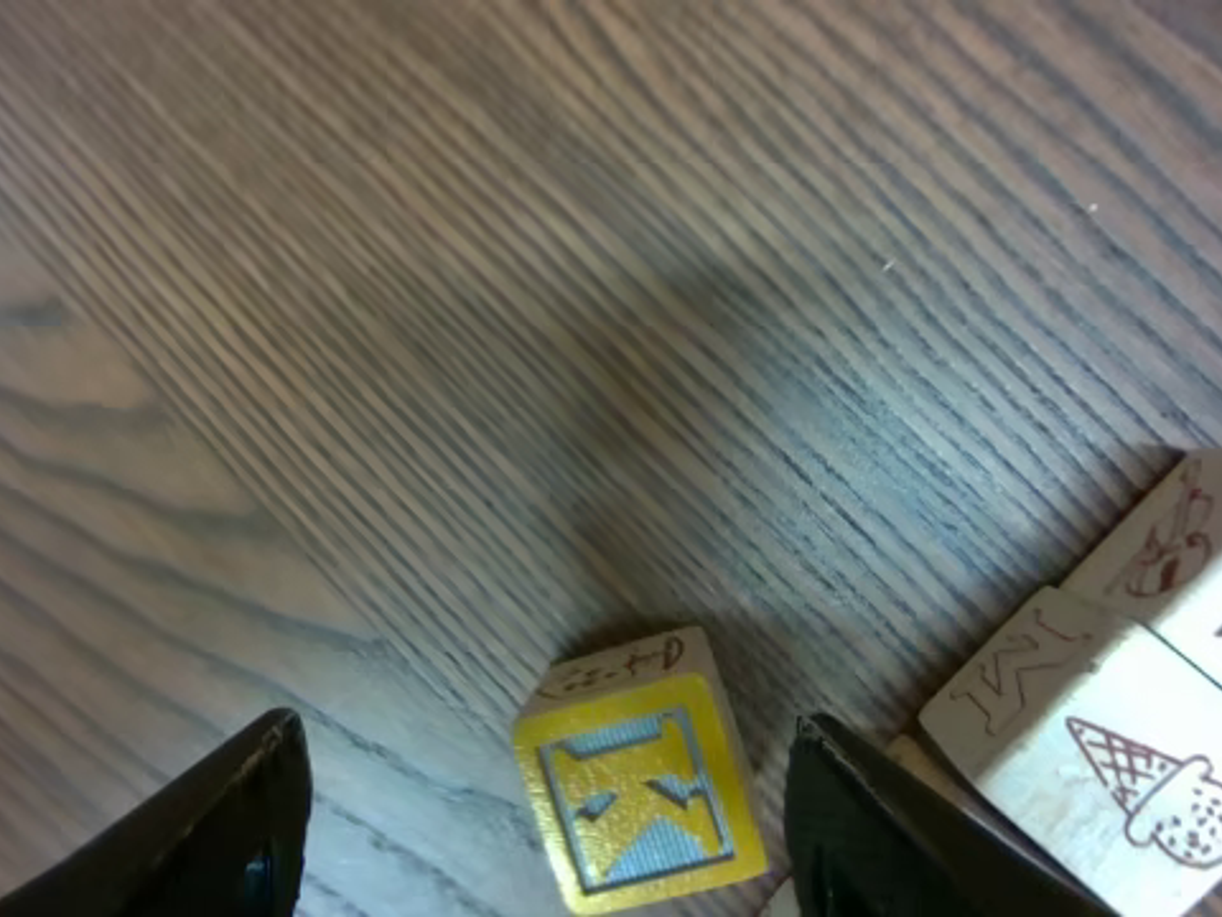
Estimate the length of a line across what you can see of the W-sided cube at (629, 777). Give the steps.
True size: about 3.1 cm
Edges: (532, 807), (739, 745)
Size in pixels = sqrt((739 - 532)^2 + (807 - 745)^2) = 216 px
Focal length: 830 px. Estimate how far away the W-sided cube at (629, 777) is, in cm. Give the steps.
Depth = focal length * true size / size in pixels = 830 * 3.1 / 216 = 11.9 cm
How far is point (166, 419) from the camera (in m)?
0.161
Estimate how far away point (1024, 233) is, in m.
0.134
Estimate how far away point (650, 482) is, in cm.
14.5
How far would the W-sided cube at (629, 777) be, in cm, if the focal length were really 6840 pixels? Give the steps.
Depth = focal length * true size / size in pixels = 6840 * 3.1 / 216 = 98.2 cm
